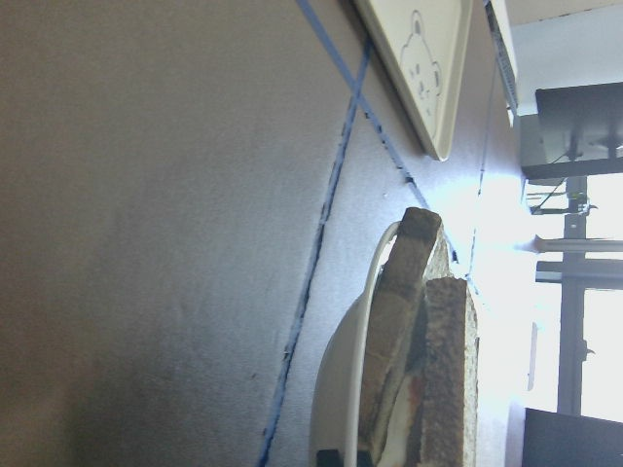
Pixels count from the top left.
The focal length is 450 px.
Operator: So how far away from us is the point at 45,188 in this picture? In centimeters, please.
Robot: 15.4 centimeters.
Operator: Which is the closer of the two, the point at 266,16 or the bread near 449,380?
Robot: The bread near 449,380.
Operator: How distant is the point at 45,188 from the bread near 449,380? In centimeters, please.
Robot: 15.2 centimeters.
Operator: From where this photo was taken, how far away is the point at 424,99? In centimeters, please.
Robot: 47.6 centimeters.
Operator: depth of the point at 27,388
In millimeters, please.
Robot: 148 millimeters.
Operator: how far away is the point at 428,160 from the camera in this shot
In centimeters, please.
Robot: 52.6 centimeters.
